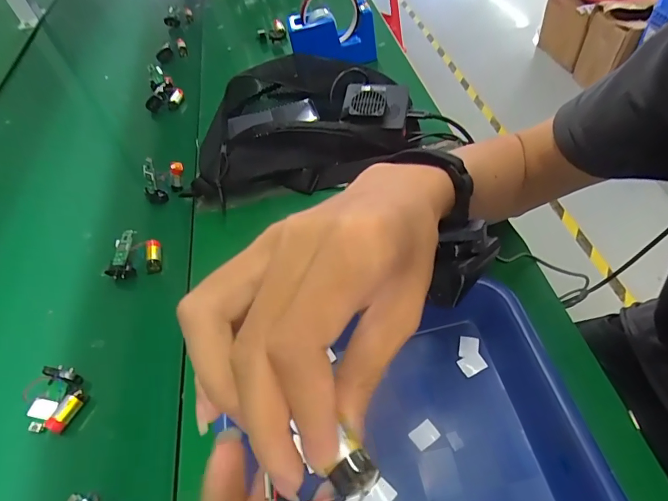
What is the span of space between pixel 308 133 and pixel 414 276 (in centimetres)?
34.1

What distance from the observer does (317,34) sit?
65.6 cm

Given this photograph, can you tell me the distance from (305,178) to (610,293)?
41.2cm

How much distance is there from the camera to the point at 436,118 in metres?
0.502

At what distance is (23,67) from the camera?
1004mm

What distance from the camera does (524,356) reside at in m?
0.309

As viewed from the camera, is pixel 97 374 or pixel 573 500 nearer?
pixel 573 500

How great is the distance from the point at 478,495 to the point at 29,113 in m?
1.294

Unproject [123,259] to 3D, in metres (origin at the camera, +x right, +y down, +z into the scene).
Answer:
(-0.231, 0.010, 0.452)

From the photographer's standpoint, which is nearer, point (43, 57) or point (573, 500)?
point (573, 500)

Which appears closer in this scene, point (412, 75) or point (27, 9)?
point (412, 75)

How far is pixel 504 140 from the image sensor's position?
353 millimetres

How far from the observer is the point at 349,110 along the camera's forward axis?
485 mm

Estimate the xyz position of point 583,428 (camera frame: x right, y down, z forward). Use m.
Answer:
(0.163, 0.116, 0.270)

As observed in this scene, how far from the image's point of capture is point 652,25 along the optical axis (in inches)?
56.96

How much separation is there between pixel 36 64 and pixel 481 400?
4.056 ft

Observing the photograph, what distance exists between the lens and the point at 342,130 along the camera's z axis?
18.74 inches

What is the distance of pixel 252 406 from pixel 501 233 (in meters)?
0.321

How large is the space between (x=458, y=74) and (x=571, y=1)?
0.572m

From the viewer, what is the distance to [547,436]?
11.33 inches

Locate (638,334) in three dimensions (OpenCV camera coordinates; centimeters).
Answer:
(29.6, 8.2, 40.0)

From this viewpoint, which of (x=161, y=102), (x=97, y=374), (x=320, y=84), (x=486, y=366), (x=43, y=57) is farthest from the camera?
(x=43, y=57)

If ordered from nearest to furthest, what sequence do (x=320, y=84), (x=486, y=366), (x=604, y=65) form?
(x=486, y=366), (x=320, y=84), (x=604, y=65)
